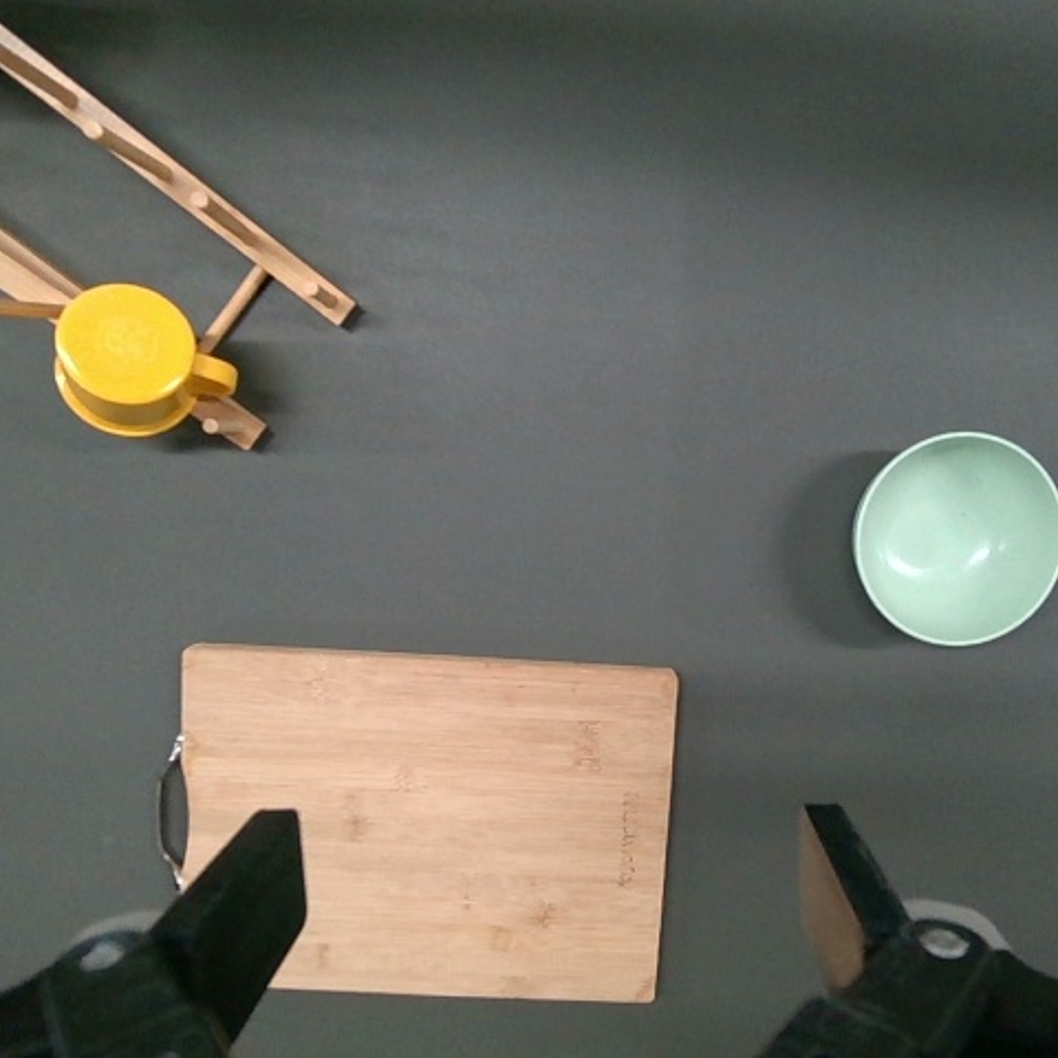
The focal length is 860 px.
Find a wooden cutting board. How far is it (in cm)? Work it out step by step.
Pixel: (481, 799)
Endpoints: (191, 813), (666, 838)
Size in the image = sqrt((666 - 191)**2 + (838 - 813)**2) = 476 px
Real size ~ 32.6 cm
Depth = focal length * real size / size in the image = 860 * 32.6 / 476 = 58.9 cm
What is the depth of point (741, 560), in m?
0.587
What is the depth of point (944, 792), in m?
0.607
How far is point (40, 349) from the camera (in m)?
0.559
